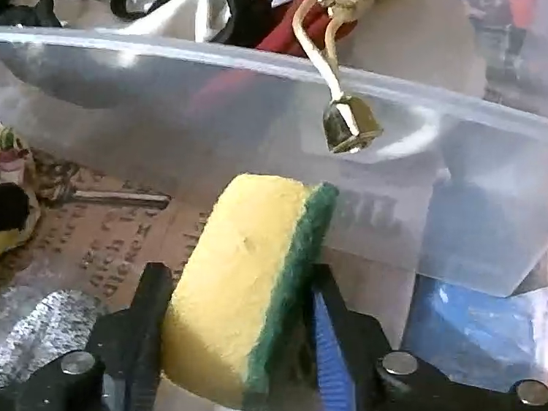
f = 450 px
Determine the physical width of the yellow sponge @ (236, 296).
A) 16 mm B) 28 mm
B

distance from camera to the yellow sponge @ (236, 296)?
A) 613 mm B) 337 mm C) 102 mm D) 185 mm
C

